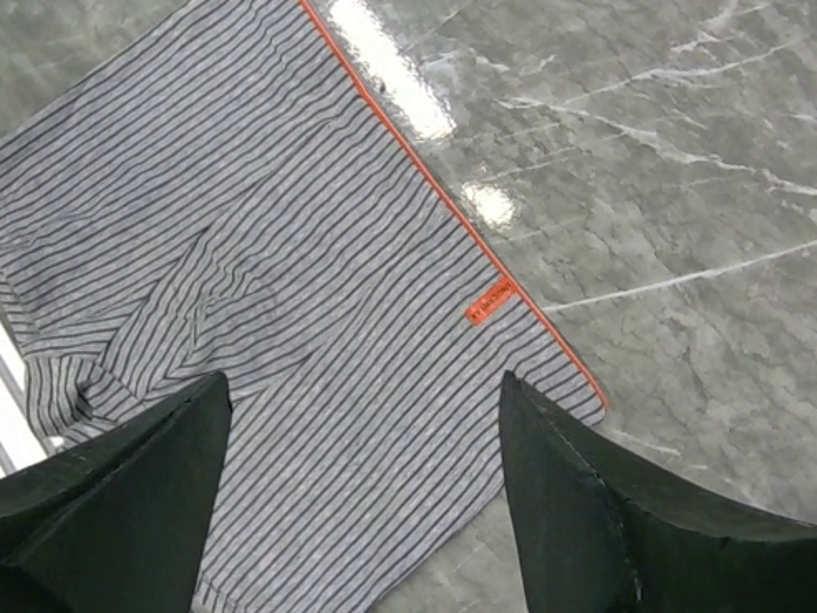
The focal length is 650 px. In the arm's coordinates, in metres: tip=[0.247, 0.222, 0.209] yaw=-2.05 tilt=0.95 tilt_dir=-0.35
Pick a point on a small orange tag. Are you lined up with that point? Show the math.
Small orange tag: at (497, 295)
Going straight down, the gripper lands at: (446, 368)
Offset right in the picture ≈ 0.028 m
Offset up in the picture ≈ 0.038 m
Picture right, in the arm's axes = (cos(yaw), sin(yaw)) = (cos(-2.05), sin(-2.05)) = (-0.461, -0.887)
Picture up, in the arm's axes = (-sin(yaw), cos(yaw)) = (0.887, -0.461)
Move = offset right * picture right + offset up * picture up = 0.028 * (-0.461, -0.887) + 0.038 * (0.887, -0.461) = (0.021, -0.042) m
Goal = tip + move = (0.247, 0.222) + (0.021, -0.042) = (0.268, 0.180) m
Distance to move = sqrt(0.021^2 + (-0.042)^2) = 0.047 m
Lined up (within 0.02 m)? 0.047 >= 0.02, so no
